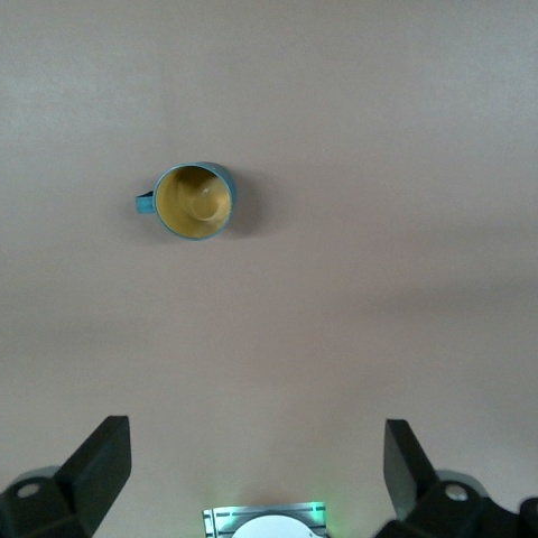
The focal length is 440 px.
### How much space is there between your fingertips and the cup at 194,202? No need to be exact. Say it as you would aloud.
Forty-two centimetres.

